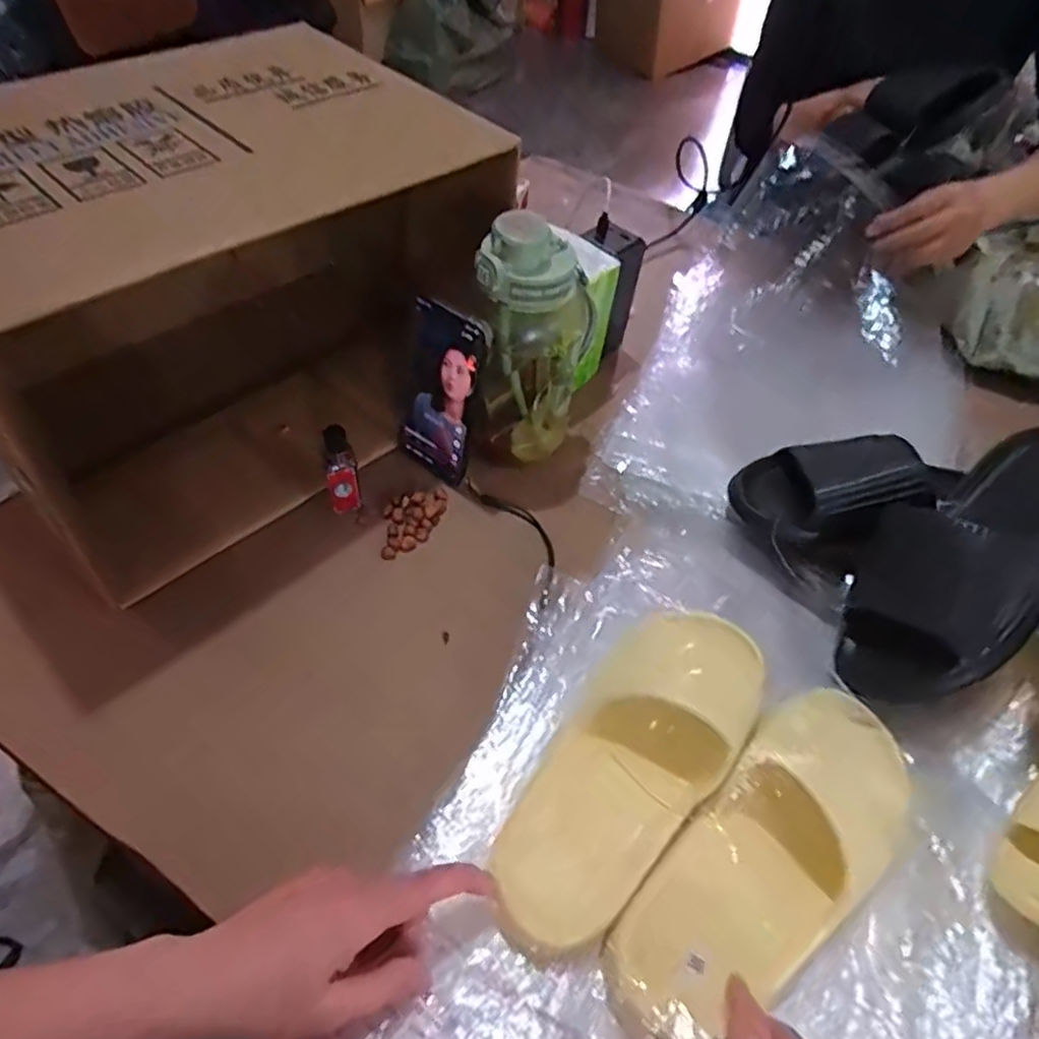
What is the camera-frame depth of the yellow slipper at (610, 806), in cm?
44.0
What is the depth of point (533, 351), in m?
0.538
